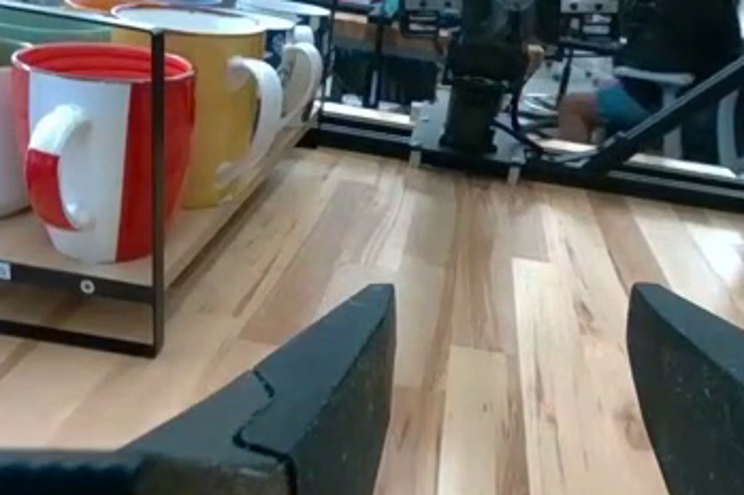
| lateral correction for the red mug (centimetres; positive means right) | -19 |
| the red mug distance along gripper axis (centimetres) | 22 |
